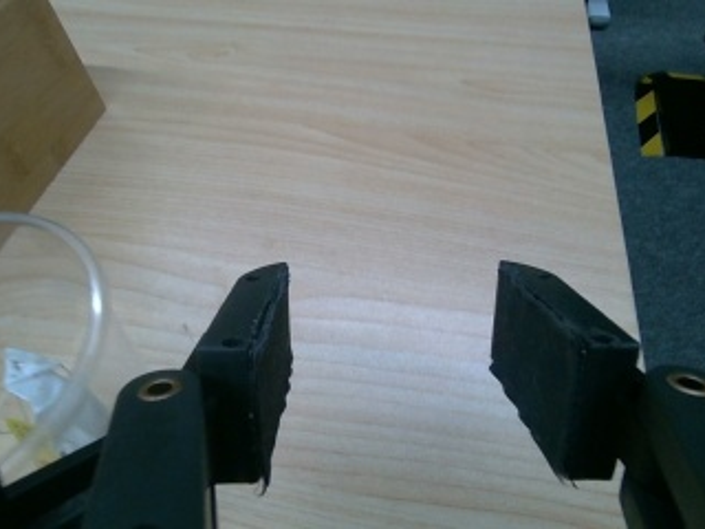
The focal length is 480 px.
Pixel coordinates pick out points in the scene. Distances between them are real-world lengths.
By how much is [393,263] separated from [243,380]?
0.149 meters

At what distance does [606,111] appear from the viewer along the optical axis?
1.294m

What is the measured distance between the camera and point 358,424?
0.572 ft

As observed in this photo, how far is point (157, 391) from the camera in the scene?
2.66 inches

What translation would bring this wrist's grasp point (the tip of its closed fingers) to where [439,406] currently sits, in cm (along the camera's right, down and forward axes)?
(2.4, 4.6, 6.5)

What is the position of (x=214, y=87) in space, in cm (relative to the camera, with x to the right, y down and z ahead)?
(-8.5, -10.9, 29.4)

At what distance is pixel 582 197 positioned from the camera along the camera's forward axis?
23.4cm

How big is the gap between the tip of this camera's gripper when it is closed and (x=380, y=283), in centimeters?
9.7

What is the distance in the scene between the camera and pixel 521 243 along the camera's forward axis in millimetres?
219

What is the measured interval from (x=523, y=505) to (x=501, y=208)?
131mm

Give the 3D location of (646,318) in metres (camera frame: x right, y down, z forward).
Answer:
(0.579, 0.106, 0.938)

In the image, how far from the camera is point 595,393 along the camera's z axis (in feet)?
0.232

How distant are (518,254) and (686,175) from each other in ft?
3.943

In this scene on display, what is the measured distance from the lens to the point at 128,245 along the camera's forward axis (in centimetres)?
22.5

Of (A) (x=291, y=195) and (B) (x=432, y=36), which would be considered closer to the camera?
(A) (x=291, y=195)

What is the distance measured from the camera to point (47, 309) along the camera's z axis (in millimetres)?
206

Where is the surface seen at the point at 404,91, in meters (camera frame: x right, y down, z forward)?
(0.031, -0.104, 0.286)

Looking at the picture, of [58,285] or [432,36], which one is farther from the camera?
[432,36]

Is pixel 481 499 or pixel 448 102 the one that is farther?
pixel 448 102

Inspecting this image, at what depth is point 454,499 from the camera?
0.523 ft

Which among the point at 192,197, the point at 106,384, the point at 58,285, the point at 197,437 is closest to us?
the point at 197,437

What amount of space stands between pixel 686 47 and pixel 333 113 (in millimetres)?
1685

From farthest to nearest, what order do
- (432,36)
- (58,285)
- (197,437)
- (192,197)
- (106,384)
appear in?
(432,36)
(192,197)
(58,285)
(106,384)
(197,437)

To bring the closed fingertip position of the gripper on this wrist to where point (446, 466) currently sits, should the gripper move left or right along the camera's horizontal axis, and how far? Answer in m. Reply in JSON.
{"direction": "right", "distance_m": 0.024}

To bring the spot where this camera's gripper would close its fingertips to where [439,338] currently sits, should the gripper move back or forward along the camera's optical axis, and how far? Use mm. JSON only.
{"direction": "forward", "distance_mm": 81}

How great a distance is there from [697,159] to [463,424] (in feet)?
4.351

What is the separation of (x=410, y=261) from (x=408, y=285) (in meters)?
0.013
